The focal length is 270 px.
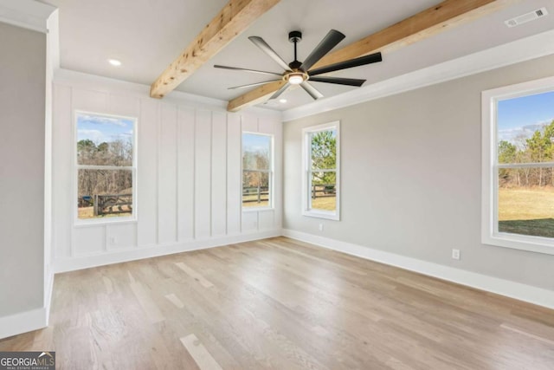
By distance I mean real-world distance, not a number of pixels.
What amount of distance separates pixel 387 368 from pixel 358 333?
441mm

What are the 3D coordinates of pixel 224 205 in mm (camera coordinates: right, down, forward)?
(-1046, 415, 5402)

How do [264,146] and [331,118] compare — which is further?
[264,146]

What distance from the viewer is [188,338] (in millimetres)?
2234

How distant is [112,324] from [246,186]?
3676 millimetres

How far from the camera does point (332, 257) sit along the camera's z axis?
457 cm

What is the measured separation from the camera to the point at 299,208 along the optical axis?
5.89m

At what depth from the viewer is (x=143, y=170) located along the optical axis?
14.7ft

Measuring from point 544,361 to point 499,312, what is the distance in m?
0.78

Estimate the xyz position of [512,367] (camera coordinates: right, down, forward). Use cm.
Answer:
(166, 129, 191)

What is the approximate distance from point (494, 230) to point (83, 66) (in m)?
5.71

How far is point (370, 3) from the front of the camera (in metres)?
2.36

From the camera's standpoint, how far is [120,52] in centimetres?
330

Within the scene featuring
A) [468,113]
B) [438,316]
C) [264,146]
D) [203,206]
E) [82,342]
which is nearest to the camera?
[82,342]

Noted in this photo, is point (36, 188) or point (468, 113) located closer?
point (36, 188)

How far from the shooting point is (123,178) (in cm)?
440

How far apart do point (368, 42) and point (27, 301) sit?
407cm

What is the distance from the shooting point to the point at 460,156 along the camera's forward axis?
137 inches

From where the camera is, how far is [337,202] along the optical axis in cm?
505

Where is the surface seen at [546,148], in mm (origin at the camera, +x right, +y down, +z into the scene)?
(2976, -401, 2986)

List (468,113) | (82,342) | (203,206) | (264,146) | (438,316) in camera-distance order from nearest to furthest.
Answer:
1. (82,342)
2. (438,316)
3. (468,113)
4. (203,206)
5. (264,146)

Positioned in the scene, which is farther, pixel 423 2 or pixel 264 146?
pixel 264 146

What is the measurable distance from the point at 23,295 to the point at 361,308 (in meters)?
3.09
